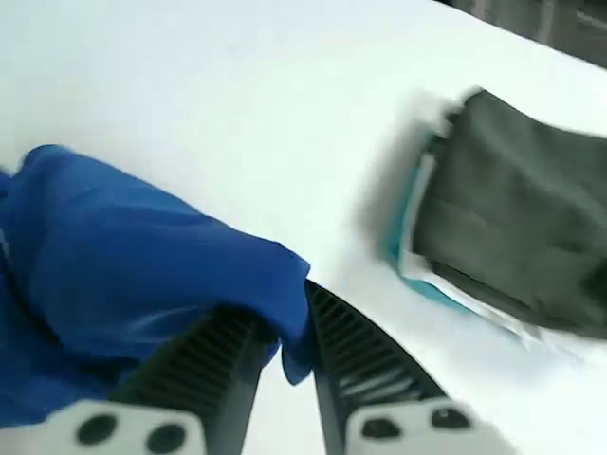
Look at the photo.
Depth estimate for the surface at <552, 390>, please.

Around 11.6 inches.

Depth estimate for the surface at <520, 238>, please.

Around 10.4 inches.

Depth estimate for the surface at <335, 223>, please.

Around 11.9 inches.

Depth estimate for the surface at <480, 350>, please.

Around 11.5 inches.

